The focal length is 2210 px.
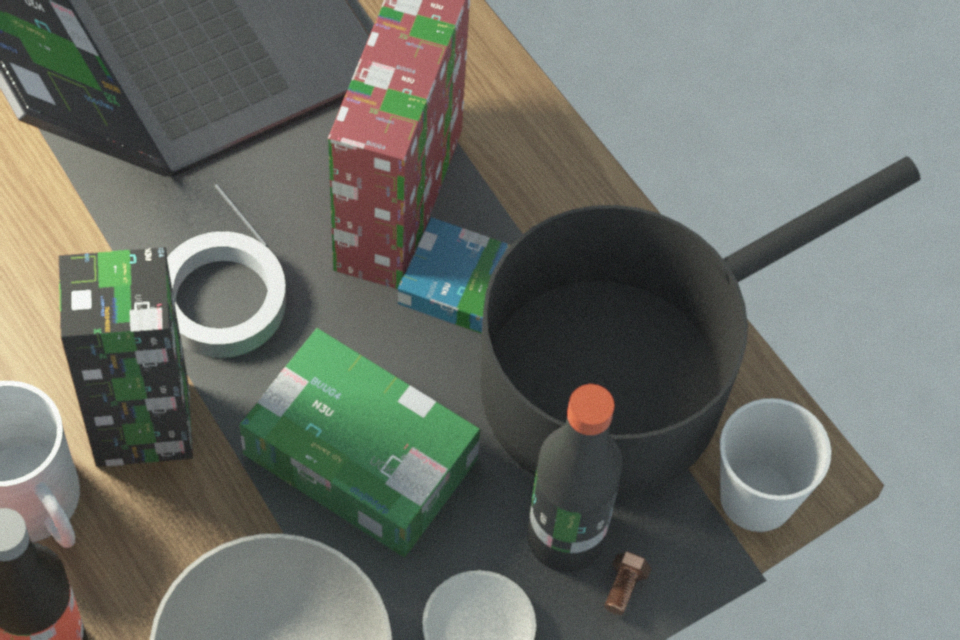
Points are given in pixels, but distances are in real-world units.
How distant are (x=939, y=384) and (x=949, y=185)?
0.30 meters

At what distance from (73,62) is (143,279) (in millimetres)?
335

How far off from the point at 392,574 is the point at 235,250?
0.989 ft

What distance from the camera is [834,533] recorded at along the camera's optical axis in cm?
265.9

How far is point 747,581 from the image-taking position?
1.69 meters

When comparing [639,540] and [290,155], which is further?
[290,155]

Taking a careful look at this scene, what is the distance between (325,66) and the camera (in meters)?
1.88

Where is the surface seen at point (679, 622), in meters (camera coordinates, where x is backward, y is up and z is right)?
(-1.672, -0.229, 0.151)

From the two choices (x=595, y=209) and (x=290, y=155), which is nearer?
(x=595, y=209)

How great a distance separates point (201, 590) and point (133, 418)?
137 millimetres

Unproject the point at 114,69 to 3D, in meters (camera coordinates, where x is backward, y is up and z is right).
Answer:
(-1.874, 0.212, -0.310)

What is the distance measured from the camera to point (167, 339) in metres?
1.54

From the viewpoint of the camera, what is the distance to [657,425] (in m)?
1.75

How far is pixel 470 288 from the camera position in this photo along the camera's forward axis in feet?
5.80

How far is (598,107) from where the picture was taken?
2.94 m

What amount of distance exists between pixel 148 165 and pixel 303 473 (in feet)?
1.01

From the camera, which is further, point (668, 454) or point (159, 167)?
point (159, 167)

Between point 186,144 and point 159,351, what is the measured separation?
1.087 feet

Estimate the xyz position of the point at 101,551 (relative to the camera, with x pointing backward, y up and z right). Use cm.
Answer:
(-168.0, -17.6, -28.8)

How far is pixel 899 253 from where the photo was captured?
284.9cm

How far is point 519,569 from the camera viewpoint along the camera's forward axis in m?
1.69
